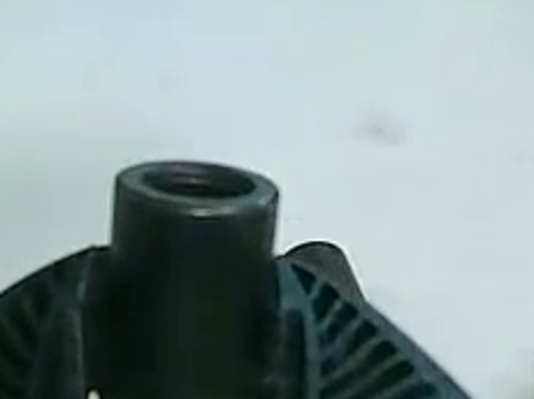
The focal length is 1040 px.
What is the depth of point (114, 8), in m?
0.41
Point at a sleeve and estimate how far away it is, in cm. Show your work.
Pixel: (186, 344)
Endpoints: (86, 331), (274, 338)
Size in the image = sqrt((274 - 86)**2 + (338 - 331)**2) = 188 px
Physical size ~ 2.2 cm
Depth = focal length * physical size / size in the image = 1040 * 2.2 / 188 = 12.2 cm
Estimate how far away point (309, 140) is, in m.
0.32
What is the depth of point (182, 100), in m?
0.34
